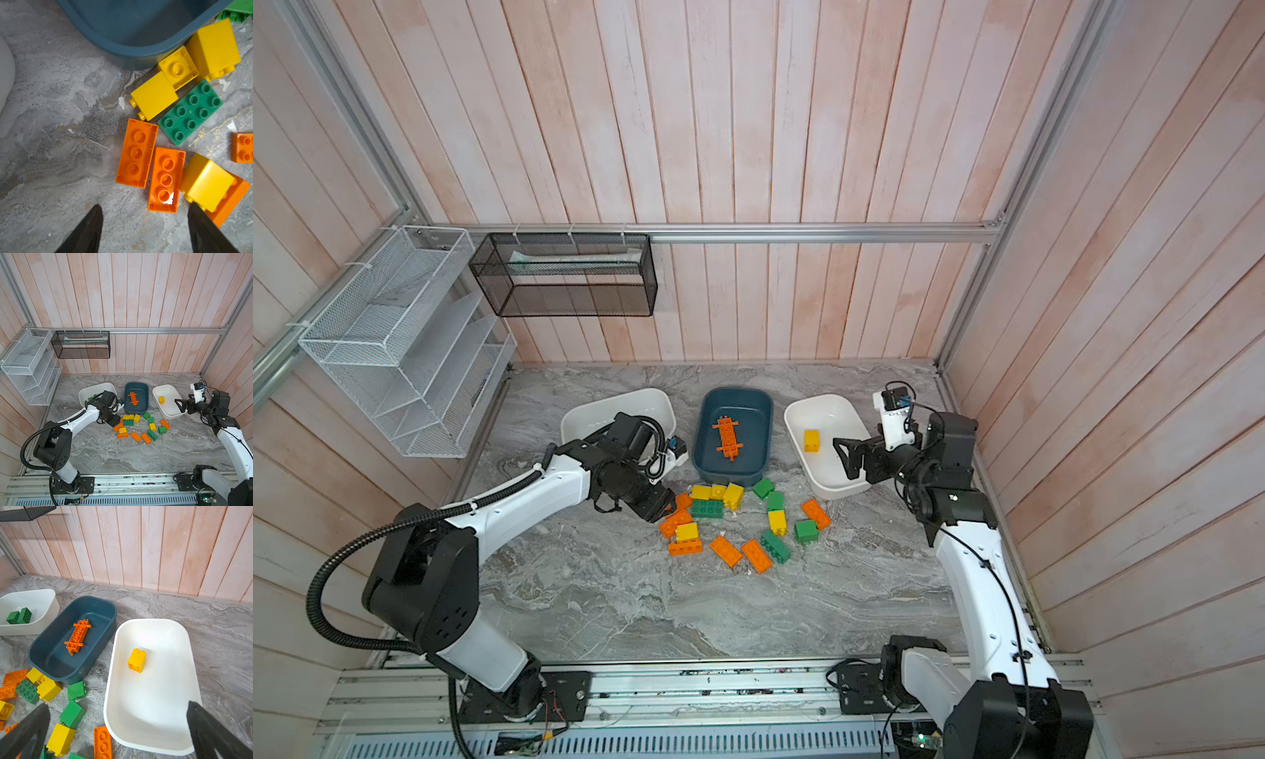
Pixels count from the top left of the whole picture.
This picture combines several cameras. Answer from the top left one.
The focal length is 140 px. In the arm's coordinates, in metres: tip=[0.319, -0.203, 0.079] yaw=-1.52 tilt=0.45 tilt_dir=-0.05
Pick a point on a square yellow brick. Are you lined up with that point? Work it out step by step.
Square yellow brick: at (207, 181)
Where the gripper would land: (140, 181)
Offset right in the image ≈ 0.063 m
Offset up in the image ≈ 0.004 m
Image right, in the arm's axes = (cos(yaw), sin(yaw)) = (cos(-1.52), sin(-1.52)) = (0.051, -0.999)
Image up, in the arm's axes = (-sin(yaw), cos(yaw)) = (0.999, 0.051)
Move = offset right × image right + offset up × image up = 0.063 × (0.051, -0.999) + 0.004 × (0.999, 0.051) = (0.007, -0.063) m
Goal = tip + move = (0.319, -0.203) + (0.007, -0.063) = (0.326, -0.266) m
Length of the move = √(0.007² + (-0.063)²) = 0.063 m
Lined up (within 0.02 m)? 0.063 ≥ 0.02, so no
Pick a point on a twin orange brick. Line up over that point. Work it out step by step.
Twin orange brick: at (136, 153)
Where the gripper would land: (140, 181)
Offset right in the image ≈ -0.005 m
Offset up in the image ≈ 0.027 m
Image right, in the arm's axes = (cos(yaw), sin(yaw)) = (cos(-1.52), sin(-1.52)) = (0.051, -0.999)
Image up, in the arm's axes = (-sin(yaw), cos(yaw)) = (0.999, 0.051)
Move = offset right × image right + offset up × image up = -0.005 × (0.051, -0.999) + 0.027 × (0.999, 0.051) = (0.027, 0.006) m
Goal = tip + move = (0.319, -0.203) + (0.027, 0.006) = (0.346, -0.197) m
Length of the move = √(0.027² + 0.006²) = 0.028 m
Already lined up (within 0.02 m)? 0.028 ≥ 0.02, so no
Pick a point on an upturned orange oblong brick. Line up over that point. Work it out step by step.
Upturned orange oblong brick: at (166, 179)
Where the gripper would land: (140, 181)
Offset right in the image ≈ 0.028 m
Offset up in the image ≈ 0.000 m
Image right, in the arm's axes = (cos(yaw), sin(yaw)) = (cos(-1.52), sin(-1.52)) = (0.051, -0.999)
Image up, in the arm's axes = (-sin(yaw), cos(yaw)) = (0.999, 0.051)
Move = offset right × image right + offset up × image up = 0.028 × (0.051, -0.999) + 0.000 × (0.999, 0.051) = (0.001, -0.028) m
Goal = tip + move = (0.319, -0.203) + (0.001, -0.028) = (0.320, -0.231) m
Length of the move = √(0.001² + (-0.028)²) = 0.028 m
Already lined up (within 0.02 m)? 0.028 ≥ 0.02, so no
